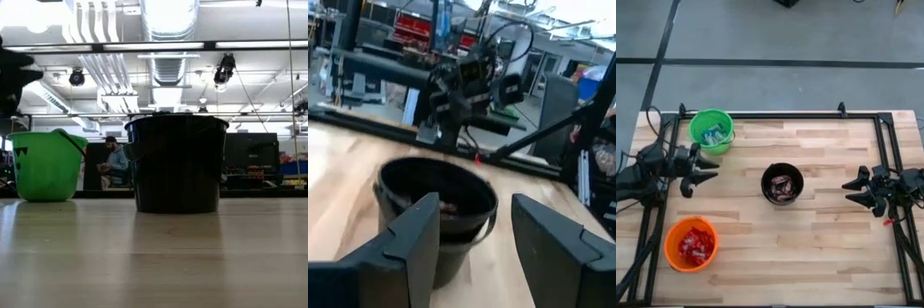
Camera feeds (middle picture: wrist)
Prompt: how much distance between gripper fingers and the black cup at <464, 229>
[m]
Response: 0.177

